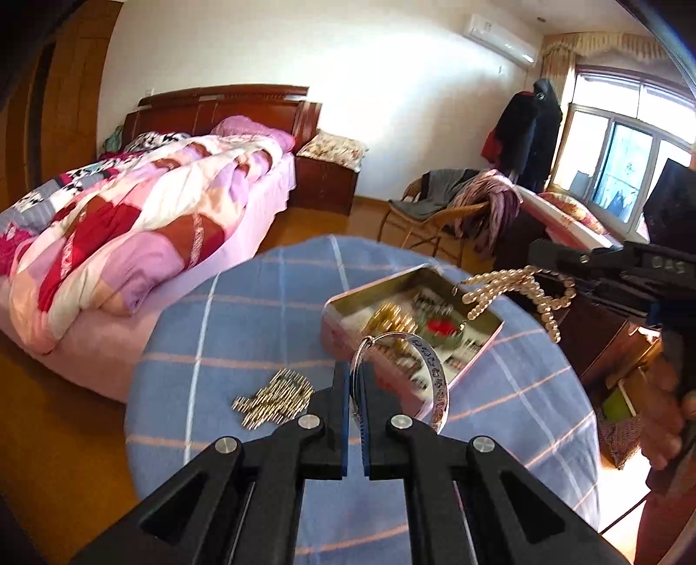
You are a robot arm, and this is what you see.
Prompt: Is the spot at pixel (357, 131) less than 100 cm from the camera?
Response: no

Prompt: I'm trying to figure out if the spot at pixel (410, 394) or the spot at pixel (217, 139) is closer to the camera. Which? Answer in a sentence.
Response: The spot at pixel (410, 394) is nearer.

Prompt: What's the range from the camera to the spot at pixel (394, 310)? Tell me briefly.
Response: Close to 29.7 cm.

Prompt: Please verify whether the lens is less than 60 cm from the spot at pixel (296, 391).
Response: yes

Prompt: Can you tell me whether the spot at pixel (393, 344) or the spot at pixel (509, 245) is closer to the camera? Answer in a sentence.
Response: The spot at pixel (393, 344) is the nearer one.

